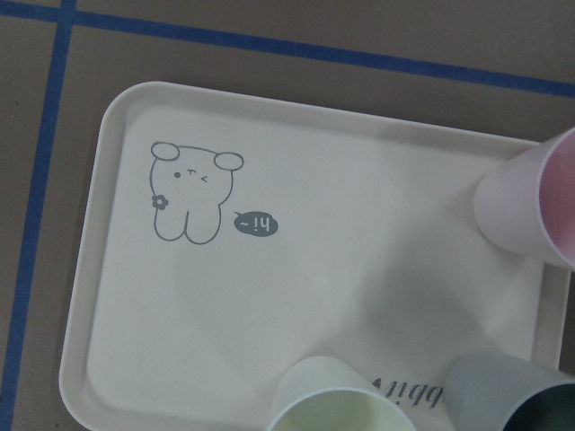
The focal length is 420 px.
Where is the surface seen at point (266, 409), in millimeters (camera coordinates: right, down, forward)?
(-14, 123, 267)

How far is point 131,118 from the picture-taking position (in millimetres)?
268

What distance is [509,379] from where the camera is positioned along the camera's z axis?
214 mm

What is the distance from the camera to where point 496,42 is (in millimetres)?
283

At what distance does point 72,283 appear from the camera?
0.877 ft

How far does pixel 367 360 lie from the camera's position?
0.270 metres

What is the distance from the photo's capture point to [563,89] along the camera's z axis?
0.929 ft

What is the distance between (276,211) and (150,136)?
0.310ft

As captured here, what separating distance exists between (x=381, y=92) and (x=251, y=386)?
8.27 inches

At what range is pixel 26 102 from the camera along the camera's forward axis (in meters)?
0.269

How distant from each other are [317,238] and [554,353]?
169 millimetres

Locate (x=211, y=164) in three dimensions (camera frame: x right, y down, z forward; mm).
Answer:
(-49, -34, 271)

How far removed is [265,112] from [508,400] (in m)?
0.209

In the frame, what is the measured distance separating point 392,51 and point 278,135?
3.75 inches

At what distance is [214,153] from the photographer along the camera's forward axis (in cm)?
27.1

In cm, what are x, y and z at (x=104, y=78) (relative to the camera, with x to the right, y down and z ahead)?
(-11.9, -9.1, 27.1)

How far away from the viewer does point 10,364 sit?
0.865ft

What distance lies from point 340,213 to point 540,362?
0.531ft
